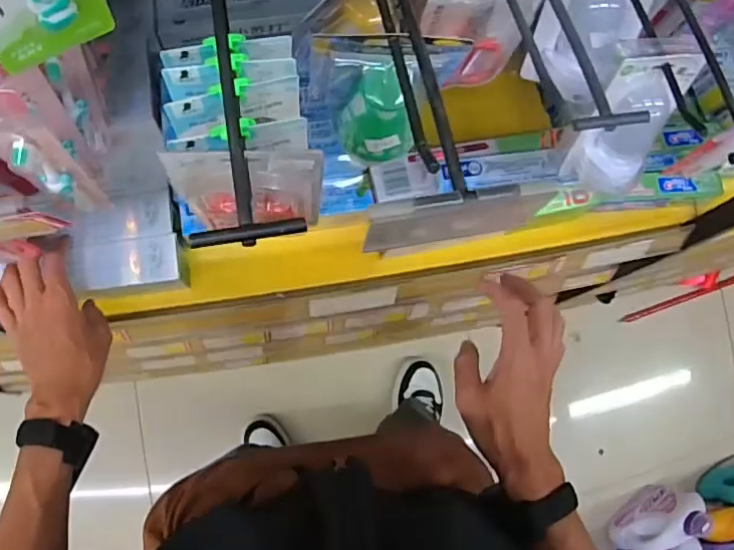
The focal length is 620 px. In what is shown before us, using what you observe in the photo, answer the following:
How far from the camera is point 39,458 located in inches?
15.93

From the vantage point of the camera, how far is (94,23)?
0.683ft

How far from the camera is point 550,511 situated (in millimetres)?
425

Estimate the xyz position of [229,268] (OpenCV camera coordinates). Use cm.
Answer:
(-13.5, -0.6, 60.1)

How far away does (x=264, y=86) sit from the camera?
0.995 feet

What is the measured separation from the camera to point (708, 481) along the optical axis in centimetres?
133.4

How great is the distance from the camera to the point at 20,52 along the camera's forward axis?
19.8 centimetres

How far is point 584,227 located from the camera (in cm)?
64.0

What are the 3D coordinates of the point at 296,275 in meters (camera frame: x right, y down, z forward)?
(-0.070, 0.001, 0.617)

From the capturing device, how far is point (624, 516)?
1.30 m

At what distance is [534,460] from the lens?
446 mm
